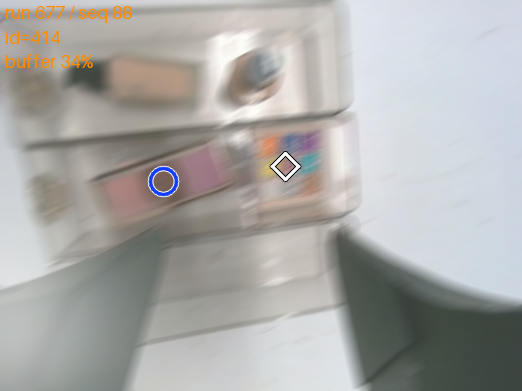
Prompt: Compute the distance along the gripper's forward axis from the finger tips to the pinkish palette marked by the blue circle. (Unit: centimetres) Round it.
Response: ~10 cm

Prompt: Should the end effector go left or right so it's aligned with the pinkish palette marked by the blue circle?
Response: Left

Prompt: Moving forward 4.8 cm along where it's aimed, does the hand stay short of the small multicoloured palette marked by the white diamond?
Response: Yes

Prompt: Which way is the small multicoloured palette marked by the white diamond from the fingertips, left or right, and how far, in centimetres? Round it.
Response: Right by 3 cm

